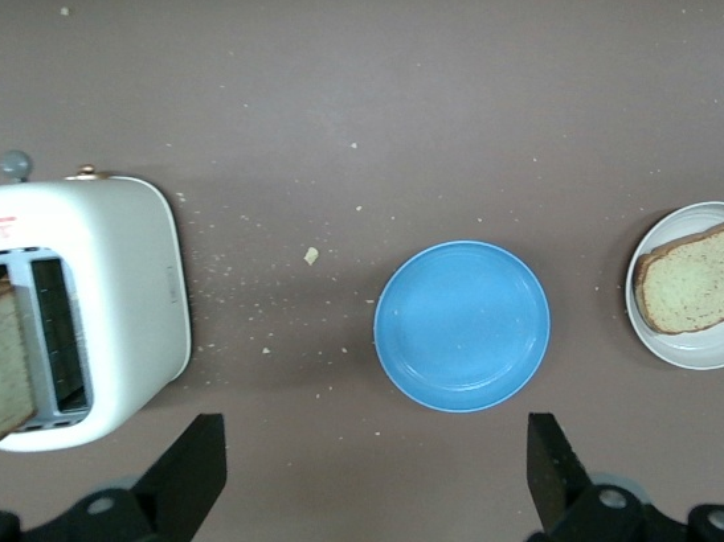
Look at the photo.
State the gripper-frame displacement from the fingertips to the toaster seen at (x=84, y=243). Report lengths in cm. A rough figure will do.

Looks like 25 cm left, 3 cm up and 24 cm forward.

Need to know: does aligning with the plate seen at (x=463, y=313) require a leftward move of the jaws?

no

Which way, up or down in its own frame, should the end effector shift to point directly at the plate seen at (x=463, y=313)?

For pointing at the plate seen at (x=463, y=313), the required vertical shift in the tool frame is down.

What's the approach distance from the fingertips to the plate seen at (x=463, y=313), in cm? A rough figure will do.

Roughly 42 cm.

